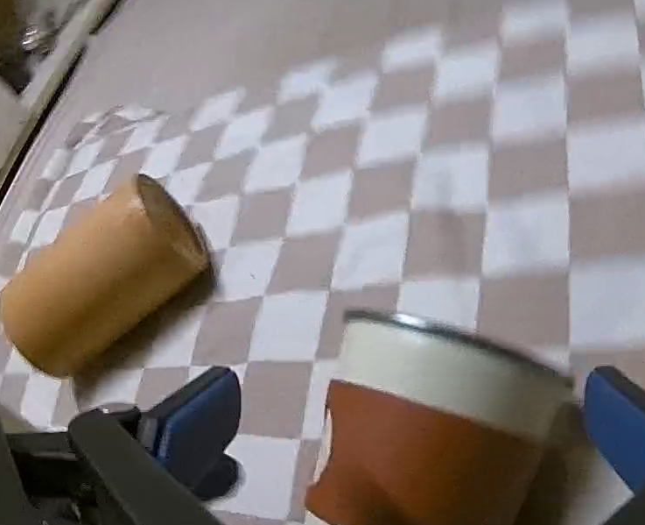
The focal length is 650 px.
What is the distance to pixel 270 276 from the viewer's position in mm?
342

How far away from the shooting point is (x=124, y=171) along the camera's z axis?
490mm

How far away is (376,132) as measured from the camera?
357 mm

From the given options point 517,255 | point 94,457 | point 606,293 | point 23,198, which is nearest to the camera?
point 94,457

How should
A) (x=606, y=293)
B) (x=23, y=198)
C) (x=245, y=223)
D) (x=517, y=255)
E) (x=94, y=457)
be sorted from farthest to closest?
(x=23, y=198) → (x=245, y=223) → (x=517, y=255) → (x=606, y=293) → (x=94, y=457)

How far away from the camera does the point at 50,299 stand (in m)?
0.343

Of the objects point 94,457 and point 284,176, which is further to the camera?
point 284,176

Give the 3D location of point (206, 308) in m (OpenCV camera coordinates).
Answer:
(-0.065, 0.026, 0.356)

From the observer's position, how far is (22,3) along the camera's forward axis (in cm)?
89.1

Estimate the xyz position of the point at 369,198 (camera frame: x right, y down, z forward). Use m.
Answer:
(0.024, -0.033, 0.332)

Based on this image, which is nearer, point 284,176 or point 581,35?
point 581,35

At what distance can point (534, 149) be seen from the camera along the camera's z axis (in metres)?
0.291

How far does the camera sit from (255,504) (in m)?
0.272

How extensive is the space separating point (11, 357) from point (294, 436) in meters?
0.277

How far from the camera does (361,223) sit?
32.6cm

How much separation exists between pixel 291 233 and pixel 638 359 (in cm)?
19.5

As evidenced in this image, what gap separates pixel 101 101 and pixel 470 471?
27.00 inches

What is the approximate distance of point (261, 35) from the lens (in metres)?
0.649

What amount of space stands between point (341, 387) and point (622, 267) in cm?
12.5

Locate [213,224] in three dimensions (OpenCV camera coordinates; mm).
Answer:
(-66, -22, 391)

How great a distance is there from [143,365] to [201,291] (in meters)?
0.055

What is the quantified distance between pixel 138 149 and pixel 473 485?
0.402 meters

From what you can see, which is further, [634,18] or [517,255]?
[634,18]
